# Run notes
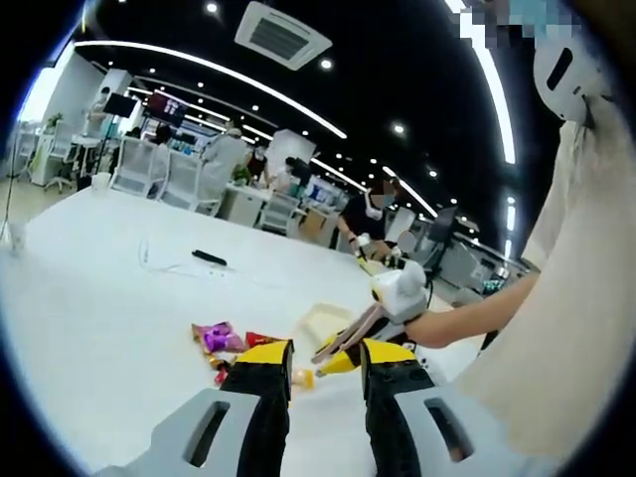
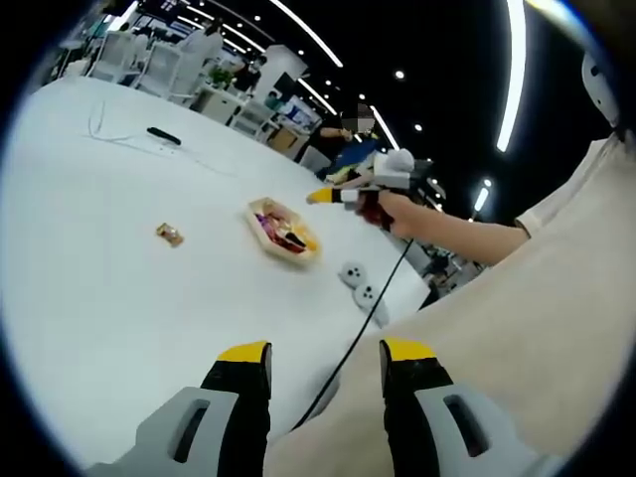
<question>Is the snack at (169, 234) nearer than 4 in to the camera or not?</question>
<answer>No</answer>
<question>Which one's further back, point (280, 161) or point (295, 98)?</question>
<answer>Point (295, 98) lies farther out.</answer>
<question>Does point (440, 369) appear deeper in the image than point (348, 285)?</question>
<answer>No</answer>
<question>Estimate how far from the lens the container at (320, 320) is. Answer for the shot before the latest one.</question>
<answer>Approximately 21.8 in.</answer>
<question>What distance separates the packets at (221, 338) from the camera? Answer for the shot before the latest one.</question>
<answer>12.3 in from the camera.</answer>
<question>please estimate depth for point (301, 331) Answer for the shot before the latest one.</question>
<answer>Estimated at 18.9 in.</answer>
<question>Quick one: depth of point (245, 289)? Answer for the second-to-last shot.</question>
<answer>It's 21.3 in away.</answer>
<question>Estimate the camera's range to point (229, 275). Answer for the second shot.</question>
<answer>Point (229, 275) sits about 11.7 in away.</answer>
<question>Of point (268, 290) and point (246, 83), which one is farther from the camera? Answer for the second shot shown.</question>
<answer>Looks like point (246, 83).</answer>
